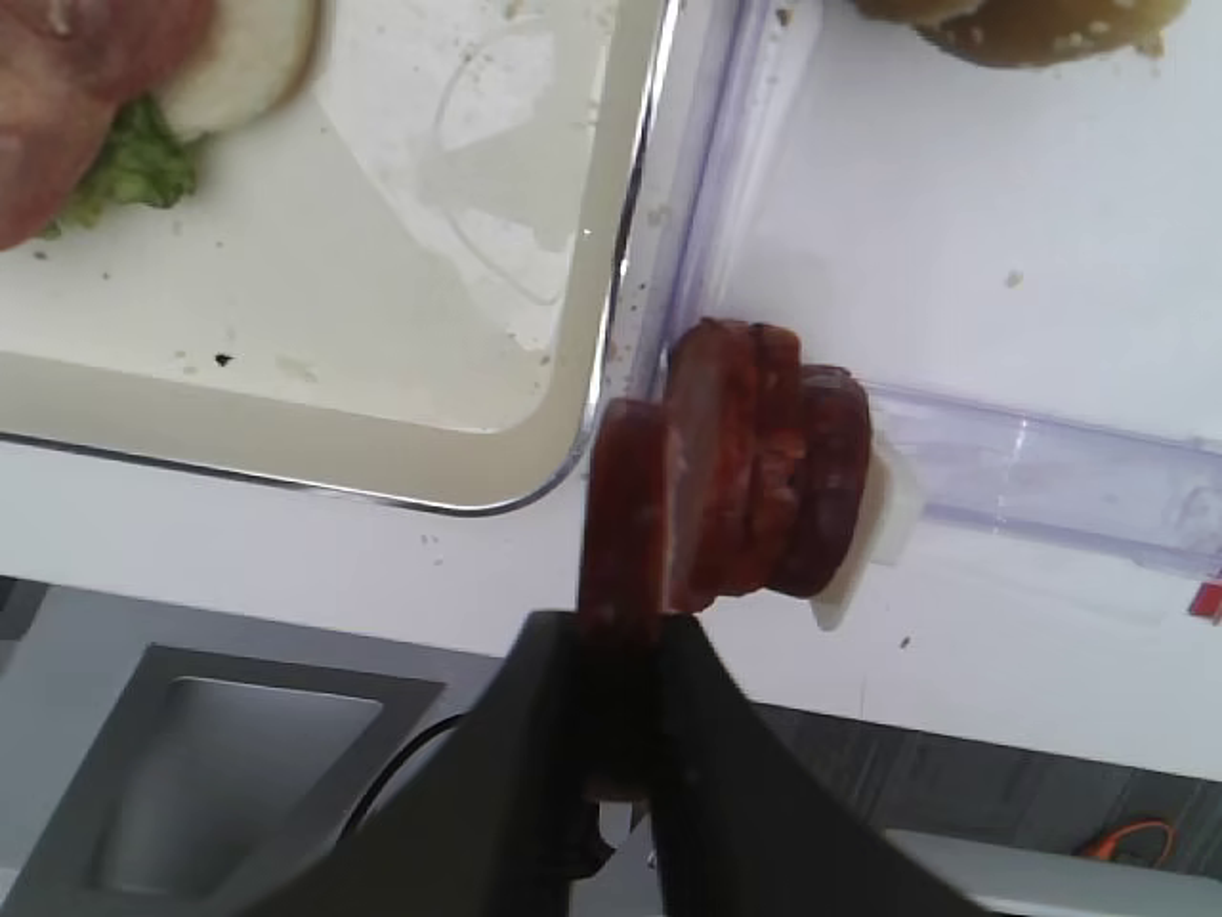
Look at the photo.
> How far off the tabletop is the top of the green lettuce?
2.3 centimetres
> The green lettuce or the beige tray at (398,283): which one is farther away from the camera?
the beige tray
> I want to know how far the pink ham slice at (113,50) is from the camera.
17.5 centimetres
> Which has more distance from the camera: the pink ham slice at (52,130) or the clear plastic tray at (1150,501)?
the clear plastic tray
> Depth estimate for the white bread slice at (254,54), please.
18.8 centimetres
